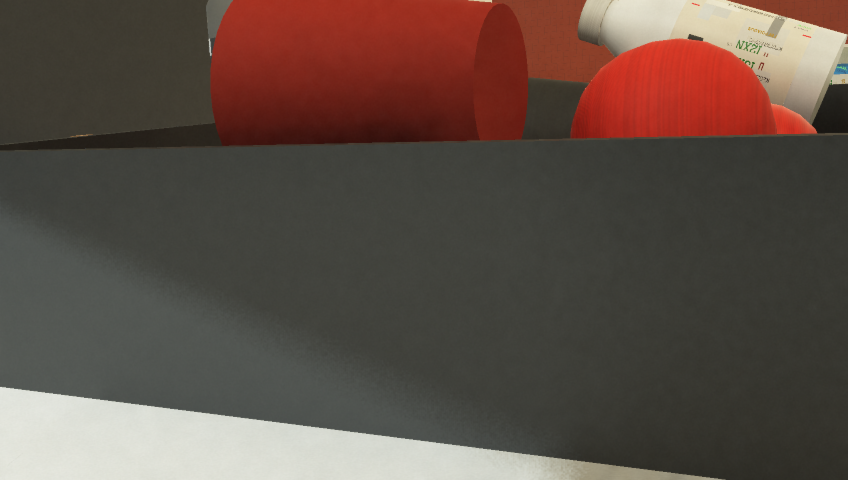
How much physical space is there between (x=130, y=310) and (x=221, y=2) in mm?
344

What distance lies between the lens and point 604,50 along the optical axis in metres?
1.451

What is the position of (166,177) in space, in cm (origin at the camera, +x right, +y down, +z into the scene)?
(-7.0, -1.7, 24.9)

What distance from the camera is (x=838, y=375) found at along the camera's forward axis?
187mm

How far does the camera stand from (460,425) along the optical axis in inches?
8.85

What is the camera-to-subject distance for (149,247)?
25.6 centimetres

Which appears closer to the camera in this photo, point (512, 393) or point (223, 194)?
point (512, 393)

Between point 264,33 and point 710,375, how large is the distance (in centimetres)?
19.5

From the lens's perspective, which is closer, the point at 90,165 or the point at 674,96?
the point at 90,165

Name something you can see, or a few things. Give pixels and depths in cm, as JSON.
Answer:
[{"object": "cup", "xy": [368, 72], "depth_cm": 30.2}]

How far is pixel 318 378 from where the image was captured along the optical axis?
240mm

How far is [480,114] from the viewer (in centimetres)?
30.0

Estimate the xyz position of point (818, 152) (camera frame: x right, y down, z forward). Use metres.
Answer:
(0.078, -0.017, 0.181)

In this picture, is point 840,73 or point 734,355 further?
point 840,73

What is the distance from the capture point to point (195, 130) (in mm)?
411

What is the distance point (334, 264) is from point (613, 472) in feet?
0.277

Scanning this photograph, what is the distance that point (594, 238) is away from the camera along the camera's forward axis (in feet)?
0.664

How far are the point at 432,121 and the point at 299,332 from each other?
95 millimetres
